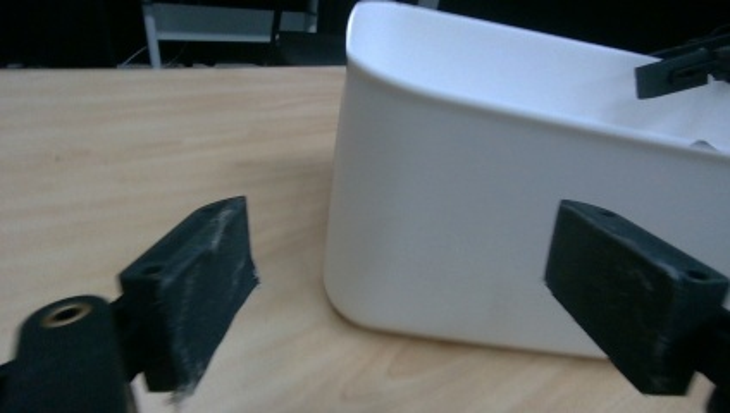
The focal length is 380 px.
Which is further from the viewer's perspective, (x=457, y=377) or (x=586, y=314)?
(x=457, y=377)

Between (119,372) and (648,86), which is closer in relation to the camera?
(119,372)

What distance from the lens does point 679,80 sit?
0.26 m

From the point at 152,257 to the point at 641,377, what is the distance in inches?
3.73

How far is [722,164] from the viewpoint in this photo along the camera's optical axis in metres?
0.15

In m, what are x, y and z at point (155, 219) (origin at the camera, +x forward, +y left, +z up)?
(0.262, 0.148, -0.009)

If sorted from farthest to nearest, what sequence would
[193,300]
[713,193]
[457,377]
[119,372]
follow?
[457,377], [713,193], [193,300], [119,372]

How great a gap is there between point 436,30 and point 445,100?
0.16 metres

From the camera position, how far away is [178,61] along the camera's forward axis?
1943 millimetres

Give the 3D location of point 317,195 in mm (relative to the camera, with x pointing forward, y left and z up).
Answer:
(317, 40, 10)

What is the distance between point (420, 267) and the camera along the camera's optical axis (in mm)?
188

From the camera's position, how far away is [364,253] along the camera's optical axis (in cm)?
18.8

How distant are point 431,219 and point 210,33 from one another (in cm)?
194.3

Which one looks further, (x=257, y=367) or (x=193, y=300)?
(x=257, y=367)

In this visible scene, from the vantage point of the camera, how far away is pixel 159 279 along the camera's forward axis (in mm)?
64

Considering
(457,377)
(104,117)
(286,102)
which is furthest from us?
(286,102)

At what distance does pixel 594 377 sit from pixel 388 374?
0.13 metres

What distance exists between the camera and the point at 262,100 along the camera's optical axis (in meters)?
0.46

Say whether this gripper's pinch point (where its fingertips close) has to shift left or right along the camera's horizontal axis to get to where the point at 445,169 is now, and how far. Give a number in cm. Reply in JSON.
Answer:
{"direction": "right", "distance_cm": 2.5}

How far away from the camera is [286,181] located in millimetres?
327

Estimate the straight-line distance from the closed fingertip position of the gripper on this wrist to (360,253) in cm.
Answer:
7.9

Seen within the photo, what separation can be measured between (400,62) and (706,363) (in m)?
0.26

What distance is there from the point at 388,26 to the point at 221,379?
0.25 m

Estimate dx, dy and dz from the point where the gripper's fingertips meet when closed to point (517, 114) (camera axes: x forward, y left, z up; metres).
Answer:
(0.026, -0.047, 0.042)

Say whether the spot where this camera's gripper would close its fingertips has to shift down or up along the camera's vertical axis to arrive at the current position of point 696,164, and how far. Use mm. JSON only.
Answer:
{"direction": "up", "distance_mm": 25}

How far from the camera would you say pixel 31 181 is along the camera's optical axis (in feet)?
0.89

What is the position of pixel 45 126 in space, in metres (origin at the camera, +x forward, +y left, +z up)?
(0.332, 0.286, 0.072)
